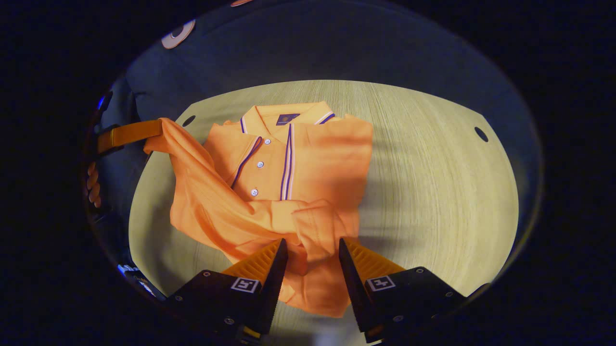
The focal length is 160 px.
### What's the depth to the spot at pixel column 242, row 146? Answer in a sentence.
Along the camera's viewing axis, the spot at pixel column 242, row 146 is 24.1cm out.

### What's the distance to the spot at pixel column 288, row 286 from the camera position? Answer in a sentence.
The range from the camera to the spot at pixel column 288, row 286 is 12.2cm.

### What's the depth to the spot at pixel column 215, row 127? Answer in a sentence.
In camera coordinates, the spot at pixel column 215, row 127 has a depth of 28.3cm.

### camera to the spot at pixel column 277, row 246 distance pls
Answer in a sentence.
The estimated depth of the spot at pixel column 277, row 246 from the camera is 12.8cm.

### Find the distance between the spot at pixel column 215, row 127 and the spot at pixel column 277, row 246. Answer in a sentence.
Measured in 3D, the distance from the spot at pixel column 215, row 127 to the spot at pixel column 277, row 246 is 30.9cm.

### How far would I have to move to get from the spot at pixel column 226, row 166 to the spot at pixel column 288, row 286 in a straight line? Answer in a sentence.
As the crow flies, the spot at pixel column 226, row 166 to the spot at pixel column 288, row 286 is 21.1cm.

